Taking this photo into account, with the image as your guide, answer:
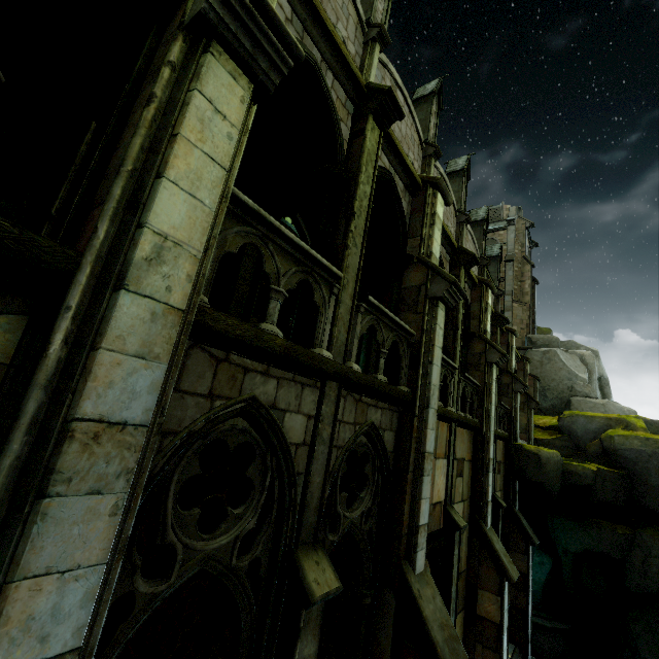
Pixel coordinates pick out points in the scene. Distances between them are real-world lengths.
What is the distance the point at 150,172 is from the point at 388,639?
7.56 m

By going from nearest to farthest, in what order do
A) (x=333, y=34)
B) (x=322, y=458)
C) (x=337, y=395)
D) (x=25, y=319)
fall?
(x=25, y=319)
(x=322, y=458)
(x=337, y=395)
(x=333, y=34)

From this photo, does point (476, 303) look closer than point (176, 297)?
No

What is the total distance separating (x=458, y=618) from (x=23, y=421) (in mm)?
12221

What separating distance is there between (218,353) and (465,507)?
10369 mm

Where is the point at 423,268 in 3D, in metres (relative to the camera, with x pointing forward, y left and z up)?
(7.71, -2.20, 1.43)

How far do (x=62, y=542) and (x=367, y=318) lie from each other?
4.64 meters

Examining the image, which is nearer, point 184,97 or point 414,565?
point 184,97

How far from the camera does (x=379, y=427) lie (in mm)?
6117

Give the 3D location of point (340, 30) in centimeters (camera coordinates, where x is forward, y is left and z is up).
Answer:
(1115, -37, 1012)

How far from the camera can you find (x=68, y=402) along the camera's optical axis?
81.0 inches

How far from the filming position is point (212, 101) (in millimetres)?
2869

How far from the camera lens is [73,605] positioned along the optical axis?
1998mm

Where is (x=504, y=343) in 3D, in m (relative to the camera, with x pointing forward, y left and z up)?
(17.38, -9.20, -0.73)

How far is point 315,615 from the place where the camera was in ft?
13.3

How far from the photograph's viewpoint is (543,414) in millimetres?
25312

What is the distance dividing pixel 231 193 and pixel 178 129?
0.82 metres

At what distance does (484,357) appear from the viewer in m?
12.0

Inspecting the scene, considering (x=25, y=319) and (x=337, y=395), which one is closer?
(x=25, y=319)

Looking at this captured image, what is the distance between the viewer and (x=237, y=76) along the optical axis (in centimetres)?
309

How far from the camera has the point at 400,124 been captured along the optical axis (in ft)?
48.6

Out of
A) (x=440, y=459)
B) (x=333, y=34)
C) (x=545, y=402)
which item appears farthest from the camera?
(x=545, y=402)

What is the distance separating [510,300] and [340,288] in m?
32.4
